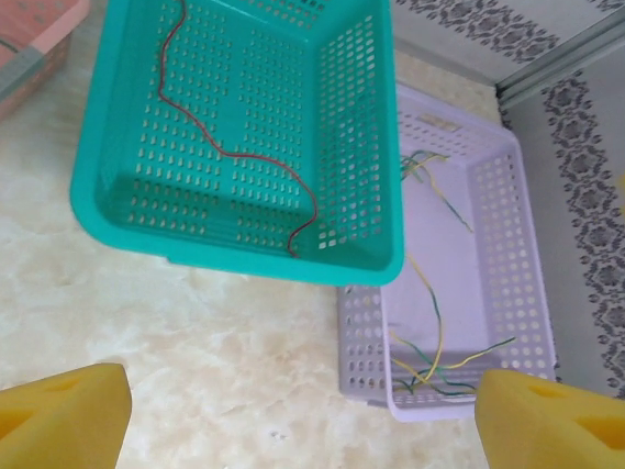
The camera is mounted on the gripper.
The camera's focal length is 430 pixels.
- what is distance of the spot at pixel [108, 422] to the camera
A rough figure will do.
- about 8cm
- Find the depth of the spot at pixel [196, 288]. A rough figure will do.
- about 38cm
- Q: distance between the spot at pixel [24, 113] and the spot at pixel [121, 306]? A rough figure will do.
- about 18cm
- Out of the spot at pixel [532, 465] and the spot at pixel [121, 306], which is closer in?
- the spot at pixel [532, 465]
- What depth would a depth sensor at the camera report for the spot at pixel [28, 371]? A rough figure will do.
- about 30cm
